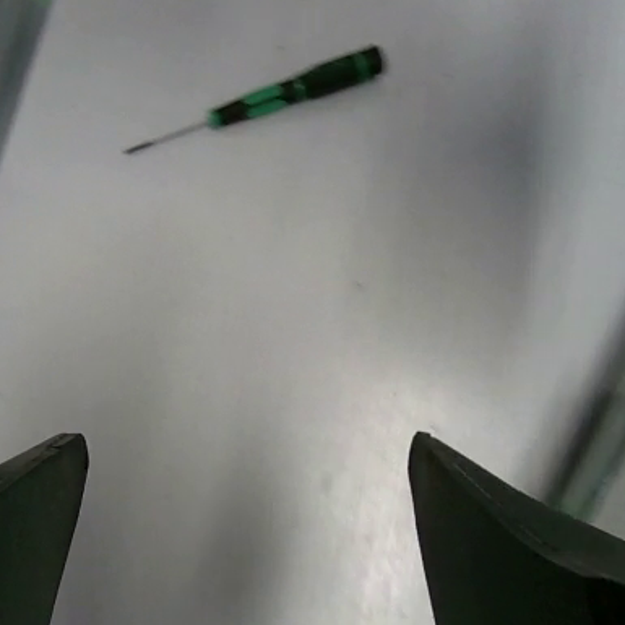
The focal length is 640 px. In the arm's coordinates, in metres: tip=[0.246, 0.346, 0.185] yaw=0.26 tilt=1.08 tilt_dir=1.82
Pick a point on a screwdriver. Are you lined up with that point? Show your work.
Screwdriver: pixel (349, 70)
Where the gripper would land if it went straight down: (248, 479)
Offset right in the image ≈ 0.050 m
Offset up in the image ≈ 0.215 m
Image right, in the arm's axes = (cos(yaw), sin(yaw)) = (cos(0.26), sin(0.26)) = (0.966, 0.257)
Image up, in the arm's axes = (-sin(yaw), cos(yaw)) = (-0.257, 0.966)
Move = offset right × image right + offset up × image up = 0.050 × (0.966, 0.257) + 0.215 × (-0.257, 0.966) = (-0.007, 0.221) m
New position = tip + move = (0.246, 0.346) + (-0.007, 0.221) = (0.239, 0.567) m
Length of the move = √((-0.007)² + 0.221²) = 0.221 m
Lined up (within 0.02 m)? 0.221 ≥ 0.02, so no
